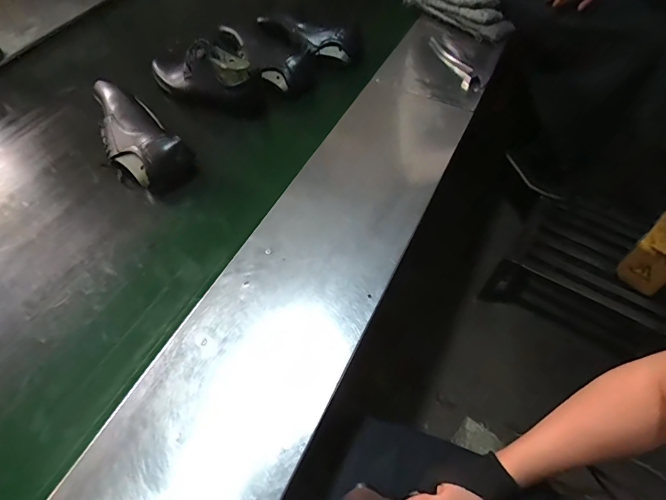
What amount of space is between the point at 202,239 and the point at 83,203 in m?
0.24

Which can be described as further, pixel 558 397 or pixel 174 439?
pixel 558 397

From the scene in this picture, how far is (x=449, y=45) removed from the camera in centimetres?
88.6

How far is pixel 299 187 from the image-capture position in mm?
646

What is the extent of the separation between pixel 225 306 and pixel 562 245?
3.498 ft

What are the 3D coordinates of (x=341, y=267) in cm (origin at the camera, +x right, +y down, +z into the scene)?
(1.2, 2.5, 58.0)

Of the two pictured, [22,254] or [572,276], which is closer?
[22,254]

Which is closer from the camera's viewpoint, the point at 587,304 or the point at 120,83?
the point at 120,83

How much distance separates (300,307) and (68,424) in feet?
1.05

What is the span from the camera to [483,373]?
4.403ft

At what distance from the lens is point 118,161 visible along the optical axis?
2.274ft

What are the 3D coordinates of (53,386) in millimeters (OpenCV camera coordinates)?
(-364, 178, 517)

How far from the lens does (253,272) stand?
0.58m

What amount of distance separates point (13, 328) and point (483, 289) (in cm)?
120.4

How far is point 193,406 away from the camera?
1.555ft

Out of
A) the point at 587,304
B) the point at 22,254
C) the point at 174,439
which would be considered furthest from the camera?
the point at 587,304

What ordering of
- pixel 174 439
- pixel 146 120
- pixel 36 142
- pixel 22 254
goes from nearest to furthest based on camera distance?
1. pixel 174 439
2. pixel 22 254
3. pixel 146 120
4. pixel 36 142

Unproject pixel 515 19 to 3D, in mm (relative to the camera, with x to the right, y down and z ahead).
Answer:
(495, -624, 1079)

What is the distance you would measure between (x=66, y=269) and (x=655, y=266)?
4.398ft

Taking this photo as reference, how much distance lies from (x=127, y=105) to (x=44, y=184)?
20.5cm

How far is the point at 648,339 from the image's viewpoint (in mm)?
1180

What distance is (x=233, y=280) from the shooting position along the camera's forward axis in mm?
568

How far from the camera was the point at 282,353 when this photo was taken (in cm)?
51.4
